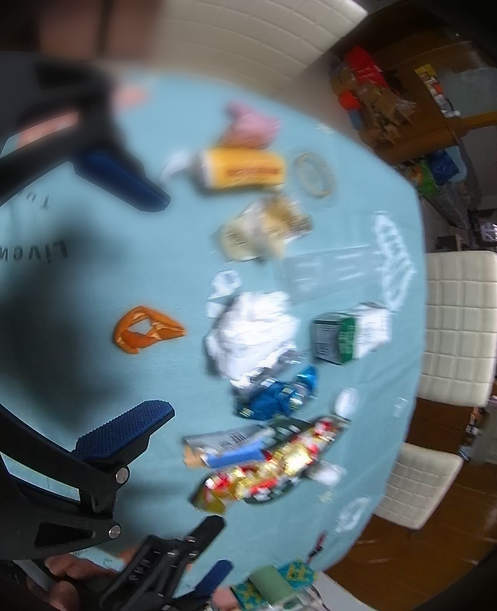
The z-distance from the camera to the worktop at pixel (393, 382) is 12.9 inches.
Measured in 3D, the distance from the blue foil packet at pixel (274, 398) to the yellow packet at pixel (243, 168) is 7.4 inches.
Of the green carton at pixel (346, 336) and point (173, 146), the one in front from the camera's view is point (173, 146).
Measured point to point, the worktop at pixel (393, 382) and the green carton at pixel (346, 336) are 9.2 inches apart.
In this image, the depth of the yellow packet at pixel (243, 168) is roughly 6.6 inches.
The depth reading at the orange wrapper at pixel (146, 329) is 6.6 inches.
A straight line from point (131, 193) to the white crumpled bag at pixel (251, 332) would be 4.9 inches long.
